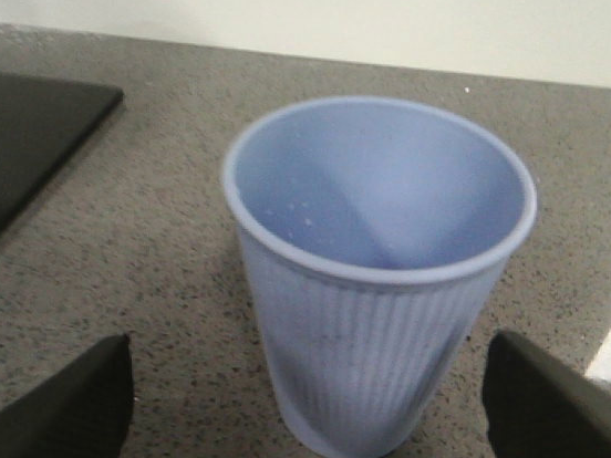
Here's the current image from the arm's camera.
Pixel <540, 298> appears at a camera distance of 263 mm.
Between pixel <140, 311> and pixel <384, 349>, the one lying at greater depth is pixel <140, 311>.
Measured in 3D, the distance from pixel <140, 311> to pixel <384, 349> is 142 mm.
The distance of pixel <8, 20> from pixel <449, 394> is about 471 mm.
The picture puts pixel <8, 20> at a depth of 472 mm.
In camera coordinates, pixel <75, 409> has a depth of 85 mm.
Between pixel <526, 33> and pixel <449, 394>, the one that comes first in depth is pixel <449, 394>.
